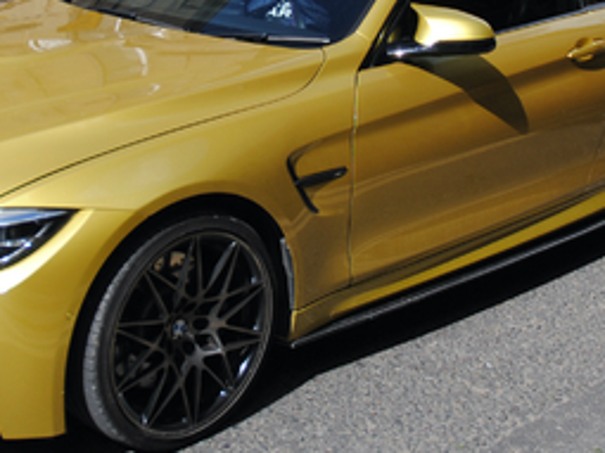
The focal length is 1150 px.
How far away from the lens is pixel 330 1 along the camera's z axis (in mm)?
4021

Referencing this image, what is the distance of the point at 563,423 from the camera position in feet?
12.6

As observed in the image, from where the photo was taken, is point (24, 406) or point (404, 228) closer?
point (24, 406)

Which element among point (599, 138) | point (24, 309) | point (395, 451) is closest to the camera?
point (24, 309)

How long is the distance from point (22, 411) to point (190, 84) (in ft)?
3.58

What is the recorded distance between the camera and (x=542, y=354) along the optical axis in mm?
4312

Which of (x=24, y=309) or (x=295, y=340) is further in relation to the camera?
(x=295, y=340)

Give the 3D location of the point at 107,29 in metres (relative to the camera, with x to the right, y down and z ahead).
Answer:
(-0.72, -0.72, 4.14)

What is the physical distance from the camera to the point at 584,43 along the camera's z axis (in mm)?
4656

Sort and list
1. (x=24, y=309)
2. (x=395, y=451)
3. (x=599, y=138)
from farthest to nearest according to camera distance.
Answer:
(x=599, y=138) > (x=395, y=451) > (x=24, y=309)

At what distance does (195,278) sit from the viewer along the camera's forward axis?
134 inches

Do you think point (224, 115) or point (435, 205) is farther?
point (435, 205)

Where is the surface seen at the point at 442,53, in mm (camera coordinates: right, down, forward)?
(474, -590, 3908)

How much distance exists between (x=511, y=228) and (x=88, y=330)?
194 centimetres

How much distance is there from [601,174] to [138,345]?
240 centimetres

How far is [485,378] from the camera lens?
13.5ft

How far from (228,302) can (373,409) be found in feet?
2.20

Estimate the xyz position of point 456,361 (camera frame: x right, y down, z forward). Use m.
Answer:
(0.55, 0.48, 4.22)

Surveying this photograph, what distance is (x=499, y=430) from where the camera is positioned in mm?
3775

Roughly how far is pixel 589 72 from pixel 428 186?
42.1 inches

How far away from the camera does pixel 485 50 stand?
13.0 ft

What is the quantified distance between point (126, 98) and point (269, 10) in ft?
2.97

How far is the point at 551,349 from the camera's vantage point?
436 centimetres
